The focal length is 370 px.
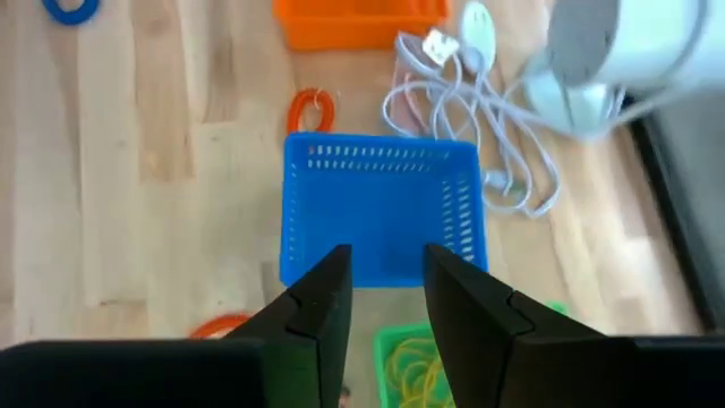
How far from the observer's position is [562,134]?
1.258 ft

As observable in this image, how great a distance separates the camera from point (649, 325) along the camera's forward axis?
35.3 cm

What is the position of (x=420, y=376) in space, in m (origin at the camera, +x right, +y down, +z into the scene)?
(0.049, 0.143, 0.304)

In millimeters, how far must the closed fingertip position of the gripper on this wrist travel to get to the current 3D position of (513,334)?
52

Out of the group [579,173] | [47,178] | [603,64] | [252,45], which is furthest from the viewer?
[579,173]

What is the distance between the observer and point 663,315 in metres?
0.36

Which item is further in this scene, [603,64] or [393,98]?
[393,98]

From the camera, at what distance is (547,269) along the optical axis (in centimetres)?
34.8

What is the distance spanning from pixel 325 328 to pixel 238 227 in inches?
10.41

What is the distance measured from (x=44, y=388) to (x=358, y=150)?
27.0cm

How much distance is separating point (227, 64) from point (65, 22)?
0.14 m

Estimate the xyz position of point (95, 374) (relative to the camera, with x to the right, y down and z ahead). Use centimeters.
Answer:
(-2.6, 1.7, 3.6)

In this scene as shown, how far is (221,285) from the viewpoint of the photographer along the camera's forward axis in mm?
298

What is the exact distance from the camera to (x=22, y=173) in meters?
0.29

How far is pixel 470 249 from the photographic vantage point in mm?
293

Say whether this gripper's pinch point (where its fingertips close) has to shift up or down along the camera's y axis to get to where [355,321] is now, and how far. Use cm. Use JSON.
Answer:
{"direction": "down", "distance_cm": 8.0}

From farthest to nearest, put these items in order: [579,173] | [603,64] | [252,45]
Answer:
[579,173], [252,45], [603,64]

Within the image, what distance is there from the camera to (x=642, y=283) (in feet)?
1.19

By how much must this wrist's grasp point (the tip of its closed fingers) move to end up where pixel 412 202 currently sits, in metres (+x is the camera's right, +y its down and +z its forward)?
(0.037, -0.020, 0.229)

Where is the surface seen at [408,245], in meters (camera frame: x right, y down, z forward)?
(0.042, 0.037, 0.327)

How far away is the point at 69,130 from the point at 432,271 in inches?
13.50

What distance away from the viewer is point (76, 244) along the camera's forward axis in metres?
0.29

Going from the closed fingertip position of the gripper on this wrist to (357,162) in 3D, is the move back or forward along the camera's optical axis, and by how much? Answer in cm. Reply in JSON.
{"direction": "forward", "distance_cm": 21.0}

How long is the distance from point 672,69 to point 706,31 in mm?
28

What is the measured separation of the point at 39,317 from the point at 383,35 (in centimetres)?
36.0

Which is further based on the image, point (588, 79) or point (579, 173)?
point (579, 173)

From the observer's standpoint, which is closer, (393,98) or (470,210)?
(470,210)
